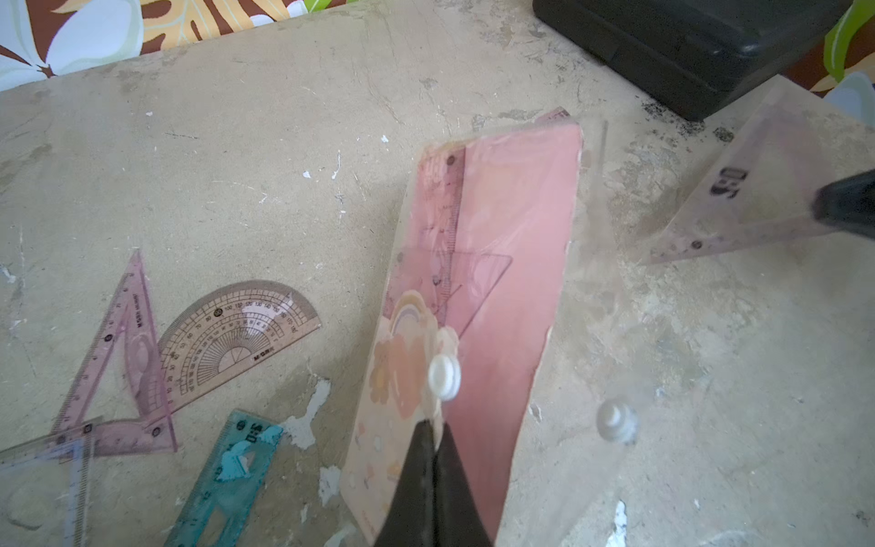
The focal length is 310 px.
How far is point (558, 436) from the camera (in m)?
0.164
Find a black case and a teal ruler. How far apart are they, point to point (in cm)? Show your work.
Black case: at (697, 52), depth: about 25.3 cm
Teal ruler: at (238, 462), depth: about 15.4 cm
Offset in the image plane: about 40.9 cm
Depth offset = 25.3 - 15.4 = 9.9 cm
Straight-line distance = sqrt(offset in the image plane^2 + depth offset^2) = sqrt(40.9^2 + 9.9^2) = 42.1 cm
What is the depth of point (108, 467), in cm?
15.2
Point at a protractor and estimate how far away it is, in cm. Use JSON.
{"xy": [256, 316], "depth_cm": 18.9}
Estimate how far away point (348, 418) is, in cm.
16.5
